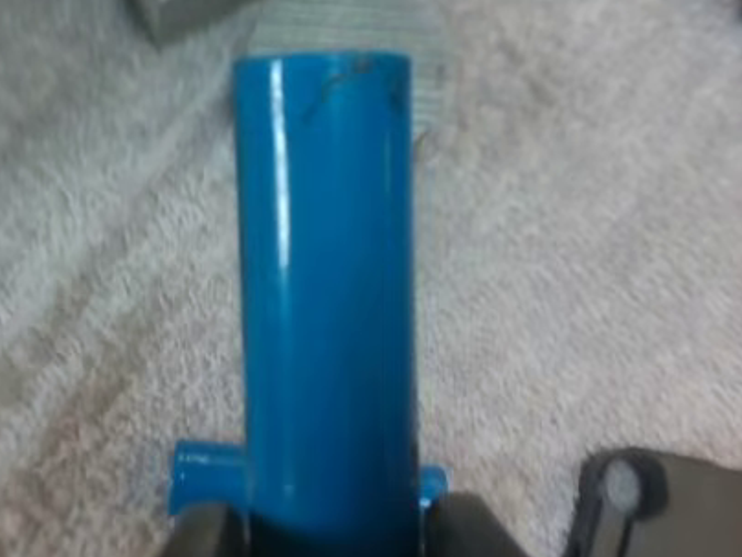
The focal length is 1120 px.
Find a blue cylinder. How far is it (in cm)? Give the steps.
Location: (326, 201)
Endpoints: (244, 359), (411, 356)
Size in the image = √((411 - 244)² + (359 - 356)²) = 167 px
Physical size ≈ 1.4 cm
Distance = focal length · physical size / size in the image = 1120 · 1.4 / 167 = 9.4 cm
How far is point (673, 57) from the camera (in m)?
0.307
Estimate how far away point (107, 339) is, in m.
0.278
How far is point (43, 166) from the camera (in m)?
0.286
